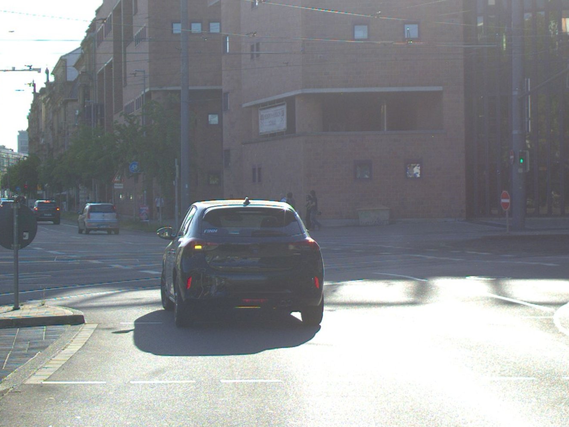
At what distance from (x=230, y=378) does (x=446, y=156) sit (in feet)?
194

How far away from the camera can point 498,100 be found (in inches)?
2763

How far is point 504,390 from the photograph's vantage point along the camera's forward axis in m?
11.4

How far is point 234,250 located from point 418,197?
180ft

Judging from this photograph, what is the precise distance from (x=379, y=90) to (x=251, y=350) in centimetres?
5797

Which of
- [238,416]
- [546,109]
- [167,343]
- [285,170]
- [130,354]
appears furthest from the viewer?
[285,170]

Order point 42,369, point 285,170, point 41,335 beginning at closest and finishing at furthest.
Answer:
point 42,369 < point 41,335 < point 285,170

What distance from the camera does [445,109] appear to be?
72.3 m

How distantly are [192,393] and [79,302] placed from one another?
1101 centimetres

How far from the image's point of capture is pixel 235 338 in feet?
50.5

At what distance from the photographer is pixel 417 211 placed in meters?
70.5

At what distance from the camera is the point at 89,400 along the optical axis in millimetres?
10574

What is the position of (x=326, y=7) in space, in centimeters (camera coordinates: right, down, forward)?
(199, -978, 7052)

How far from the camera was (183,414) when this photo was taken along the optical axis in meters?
9.97

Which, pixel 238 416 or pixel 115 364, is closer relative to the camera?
pixel 238 416

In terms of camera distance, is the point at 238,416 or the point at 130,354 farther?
the point at 130,354

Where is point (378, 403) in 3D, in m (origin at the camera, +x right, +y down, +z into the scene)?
(0.68, 1.36, 10.66)

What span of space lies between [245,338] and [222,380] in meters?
3.54

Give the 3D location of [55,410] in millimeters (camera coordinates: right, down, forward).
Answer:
(-1568, 1337, 10109)

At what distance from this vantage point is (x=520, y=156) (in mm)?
62751

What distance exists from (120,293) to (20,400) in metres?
13.1

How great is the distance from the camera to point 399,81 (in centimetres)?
7043
